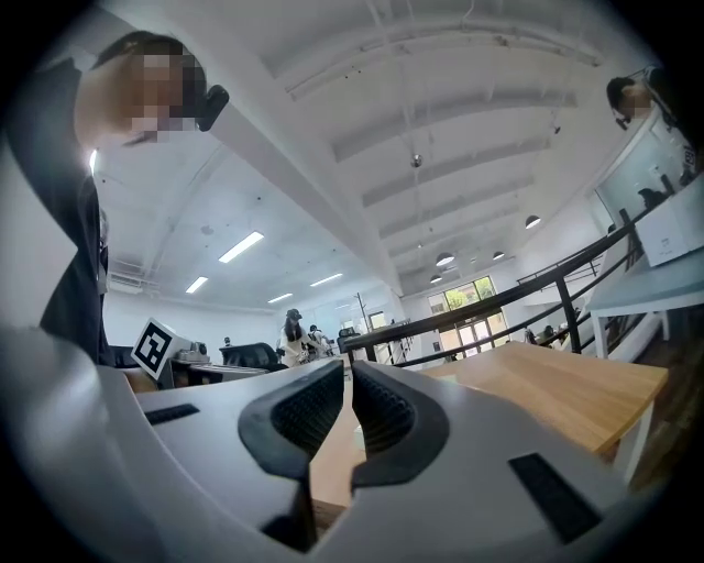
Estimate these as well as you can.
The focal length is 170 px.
Depth reading at the surface at x=238, y=252? (in feet)
Answer: The surface at x=238, y=252 appears at a camera distance of 9.0 feet.
camera to the surface at x=494, y=322 distance pls
(in feet)
Answer: By my estimate, the surface at x=494, y=322 is 21.3 feet from the camera.
From this vantage point, how far off is the surface at x=421, y=152? (in feet)
Answer: From where the picture was taken, the surface at x=421, y=152 is about 8.6 feet away.
I'd like the distance from the camera to the surface at x=404, y=136. (in feet)
Answer: Seen from the camera, the surface at x=404, y=136 lies at a depth of 7.0 feet.
